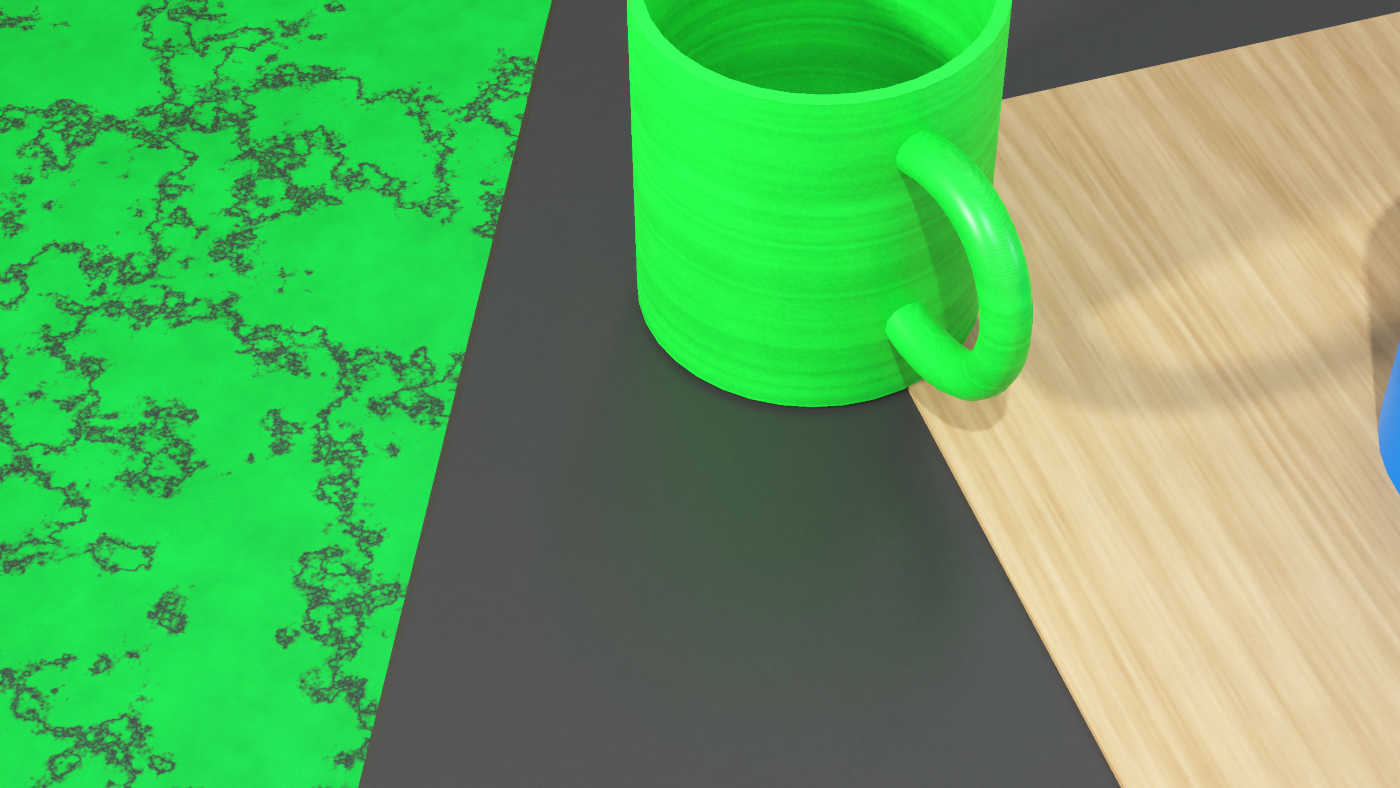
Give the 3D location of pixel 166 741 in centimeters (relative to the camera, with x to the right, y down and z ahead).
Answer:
(-34.4, 22.4, 158.7)

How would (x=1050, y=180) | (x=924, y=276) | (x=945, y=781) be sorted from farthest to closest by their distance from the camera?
(x=1050, y=180)
(x=924, y=276)
(x=945, y=781)

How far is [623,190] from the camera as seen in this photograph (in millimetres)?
557

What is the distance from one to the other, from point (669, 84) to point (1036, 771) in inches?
5.69

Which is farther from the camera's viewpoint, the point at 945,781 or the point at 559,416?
the point at 559,416

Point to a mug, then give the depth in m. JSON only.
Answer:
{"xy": [826, 196], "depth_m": 0.466}

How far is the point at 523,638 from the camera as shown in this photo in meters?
0.469

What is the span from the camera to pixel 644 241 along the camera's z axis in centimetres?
50.8

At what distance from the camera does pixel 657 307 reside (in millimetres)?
514

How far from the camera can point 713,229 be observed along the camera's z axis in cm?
48.1

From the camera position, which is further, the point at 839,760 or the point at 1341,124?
the point at 1341,124

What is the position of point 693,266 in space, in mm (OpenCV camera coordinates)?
(-1, -26, 492)

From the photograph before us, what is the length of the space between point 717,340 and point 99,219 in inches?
59.64

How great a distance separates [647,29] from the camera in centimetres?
46.6

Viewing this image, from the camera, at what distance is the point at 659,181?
1.596 ft

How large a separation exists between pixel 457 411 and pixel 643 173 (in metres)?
0.064

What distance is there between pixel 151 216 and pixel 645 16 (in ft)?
5.016

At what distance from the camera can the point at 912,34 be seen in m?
0.519
